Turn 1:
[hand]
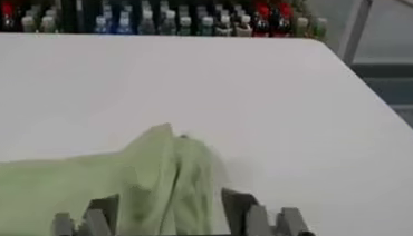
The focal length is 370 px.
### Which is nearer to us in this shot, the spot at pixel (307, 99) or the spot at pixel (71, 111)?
the spot at pixel (71, 111)

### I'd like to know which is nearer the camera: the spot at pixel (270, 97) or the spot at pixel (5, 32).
the spot at pixel (270, 97)

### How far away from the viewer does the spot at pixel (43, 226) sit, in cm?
23.9 centimetres

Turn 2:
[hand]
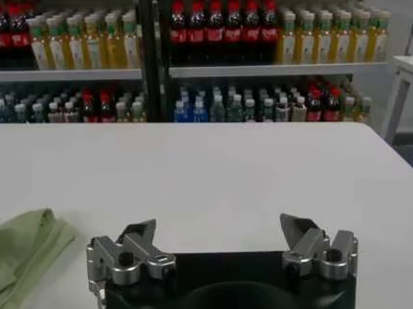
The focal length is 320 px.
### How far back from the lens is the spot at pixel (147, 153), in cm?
51.2 centimetres

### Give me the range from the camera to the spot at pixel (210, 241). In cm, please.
34.1 centimetres

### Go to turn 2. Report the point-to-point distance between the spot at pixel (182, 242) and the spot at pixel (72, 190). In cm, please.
18.4 centimetres

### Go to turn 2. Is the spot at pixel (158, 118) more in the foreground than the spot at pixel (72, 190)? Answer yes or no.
no

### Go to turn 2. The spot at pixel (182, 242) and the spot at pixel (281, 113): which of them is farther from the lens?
the spot at pixel (281, 113)

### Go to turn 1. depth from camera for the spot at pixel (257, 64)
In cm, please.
52.8 centimetres

